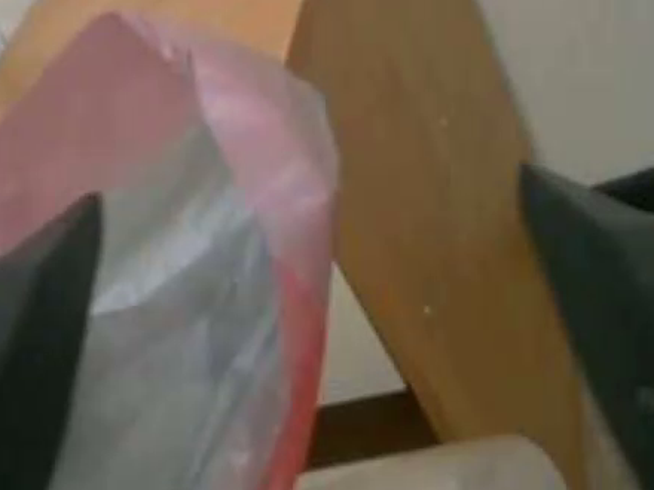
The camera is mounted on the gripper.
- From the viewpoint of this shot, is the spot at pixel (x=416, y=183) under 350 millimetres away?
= no
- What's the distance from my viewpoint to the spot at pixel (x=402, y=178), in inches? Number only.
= 17.1
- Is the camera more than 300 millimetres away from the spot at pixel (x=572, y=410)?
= yes
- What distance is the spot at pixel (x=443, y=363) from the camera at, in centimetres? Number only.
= 44.3
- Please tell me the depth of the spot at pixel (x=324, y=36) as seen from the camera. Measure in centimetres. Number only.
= 37.8
